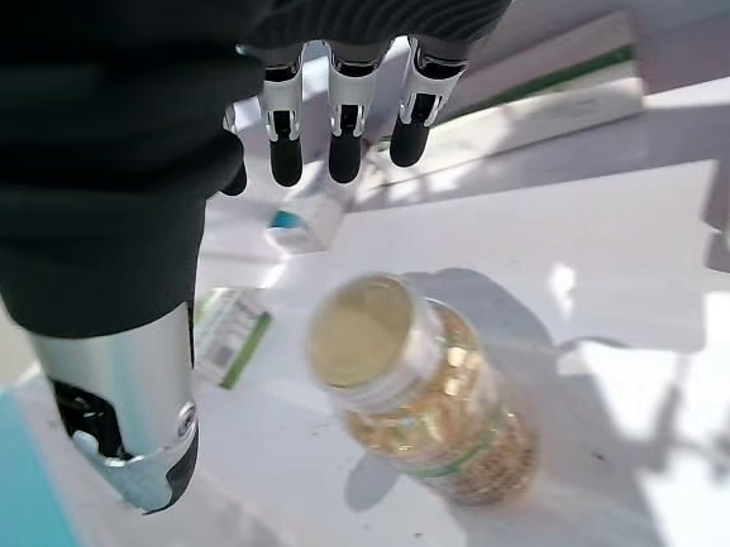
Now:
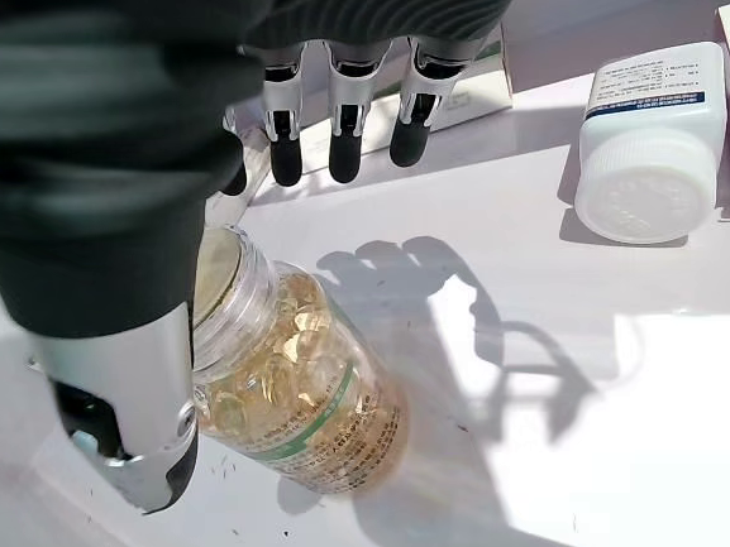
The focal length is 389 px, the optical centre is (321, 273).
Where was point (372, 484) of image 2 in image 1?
[507, 501]
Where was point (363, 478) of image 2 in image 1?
[500, 496]
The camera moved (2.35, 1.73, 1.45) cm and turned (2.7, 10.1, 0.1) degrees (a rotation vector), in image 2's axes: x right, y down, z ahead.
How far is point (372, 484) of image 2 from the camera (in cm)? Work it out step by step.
Same point in image 1: (507, 501)
Lens distortion: small
Without the rotation = (507, 501) rotated by (-2.7, -10.1, -0.1) degrees = (433, 510)
Parallax in x = 433 - 372 = 61 px
Pixels from centre = 433 - 321 = 112 px
Depth = (focal length * move right - pixels from centre * move ahead) / parallax = (389 * 2.35 - 112 * 1.45) / 61 = (914.15 - 162.4) / 61 = 751.75 / 61 = 12.3 cm
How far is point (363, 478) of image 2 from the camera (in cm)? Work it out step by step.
Same point in image 1: (500, 496)
Lens distortion: small
Without the rotation = (500, 496) rotated by (-2.7, -10.1, -0.1) degrees = (426, 506)
Parallax in x = 426 - 363 = 63 px
Pixels from centre = 426 - 321 = 105 px
Depth = (focal length * move right - pixels from centre * move ahead) / parallax = (389 * 2.35 - 105 * 1.45) / 63 = (914.15 - 152.25) / 63 = 761.9 / 63 = 12.1 cm
